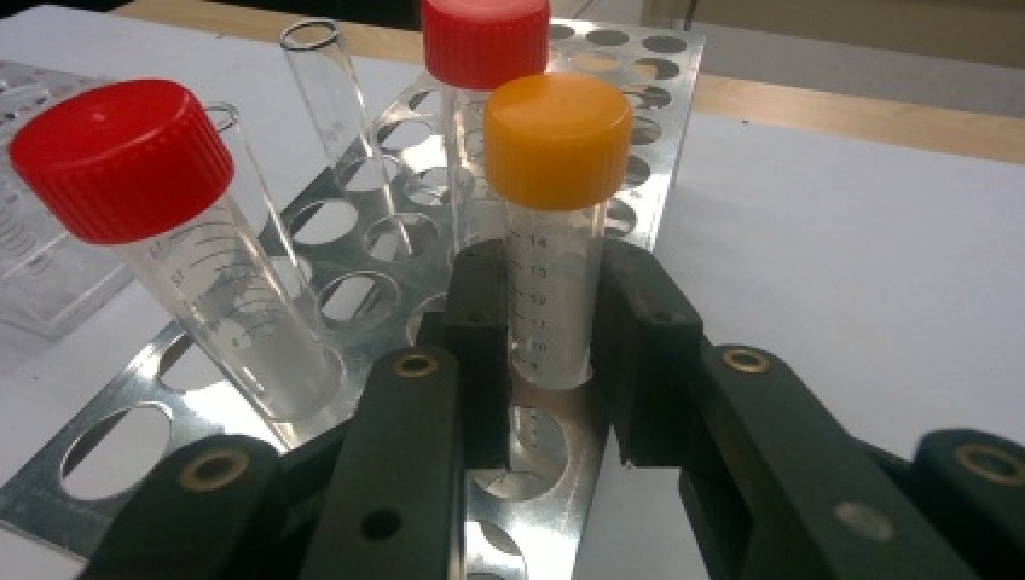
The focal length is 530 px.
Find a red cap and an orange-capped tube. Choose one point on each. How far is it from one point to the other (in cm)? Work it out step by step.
Red cap: at (119, 155), depth: about 5.7 cm
Orange-capped tube: at (557, 114), depth: about 6.3 cm
Gap across the image: about 4.9 cm
Depth gap = 6.3 - 5.7 = 0.6 cm
Straight-line distance = sqrt(gap across the image^2 + depth gap^2) = sqrt(4.9^2 + 0.6^2) = 4.9 cm
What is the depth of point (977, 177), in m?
0.273
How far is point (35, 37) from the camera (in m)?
0.420
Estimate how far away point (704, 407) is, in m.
0.072
